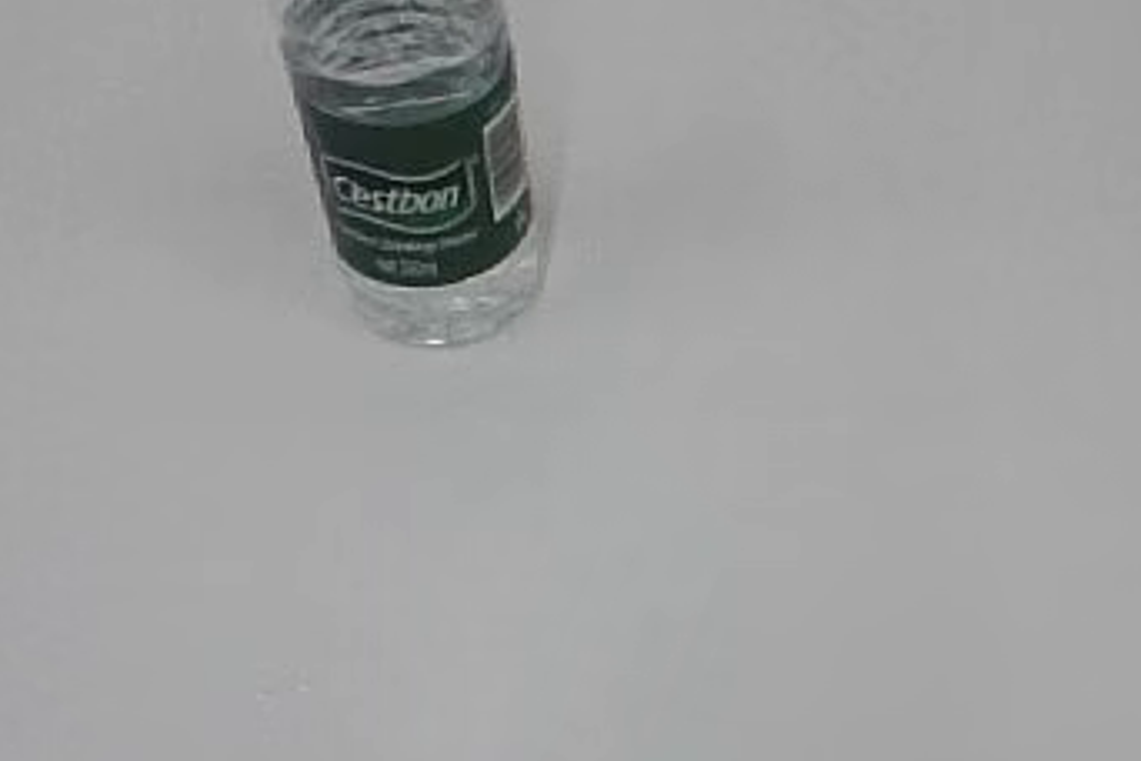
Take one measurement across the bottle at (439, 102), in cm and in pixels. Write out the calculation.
Actual size ≈ 5.6 cm
Endpoints: (303, 129), (519, 87)
Apparent size = √((519 - 303)² + (129 - 87)²) = 220 px
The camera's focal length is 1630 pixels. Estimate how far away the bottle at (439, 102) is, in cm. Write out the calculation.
Depth = focal length · actual size / apparent size = 1630 · 5.6 / 220 = 41.5 cm
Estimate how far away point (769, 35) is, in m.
0.56
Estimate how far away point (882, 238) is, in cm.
49.3
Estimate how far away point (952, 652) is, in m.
0.40
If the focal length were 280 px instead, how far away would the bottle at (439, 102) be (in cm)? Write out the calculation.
Depth = focal length · actual size / apparent size = 280 · 5.6 / 220 = 7.1 cm
